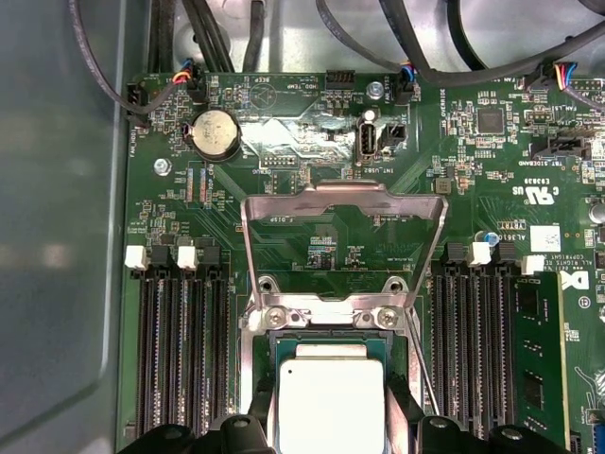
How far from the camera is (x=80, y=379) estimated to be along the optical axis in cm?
13.6

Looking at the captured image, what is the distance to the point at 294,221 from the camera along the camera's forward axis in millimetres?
164

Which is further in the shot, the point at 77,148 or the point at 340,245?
the point at 340,245

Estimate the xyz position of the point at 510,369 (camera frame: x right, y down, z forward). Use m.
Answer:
(0.087, 0.056, 0.153)

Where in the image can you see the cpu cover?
(342, 203)

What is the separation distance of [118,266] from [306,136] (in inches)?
3.90

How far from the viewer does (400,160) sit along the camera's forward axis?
0.17 metres

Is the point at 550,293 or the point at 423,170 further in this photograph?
the point at 423,170

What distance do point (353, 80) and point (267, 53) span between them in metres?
0.05

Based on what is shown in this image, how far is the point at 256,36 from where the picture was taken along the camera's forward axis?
18.7 centimetres

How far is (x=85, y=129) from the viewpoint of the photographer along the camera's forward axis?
139mm

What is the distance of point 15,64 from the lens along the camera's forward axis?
105mm

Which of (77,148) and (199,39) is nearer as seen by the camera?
(77,148)

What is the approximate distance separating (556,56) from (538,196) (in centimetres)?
6.0

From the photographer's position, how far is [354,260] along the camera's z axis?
16.2cm

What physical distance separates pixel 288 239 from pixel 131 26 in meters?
0.12

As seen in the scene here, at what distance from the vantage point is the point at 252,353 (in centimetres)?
15.8

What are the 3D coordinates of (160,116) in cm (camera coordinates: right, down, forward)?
(-6.3, -5.2, 16.8)
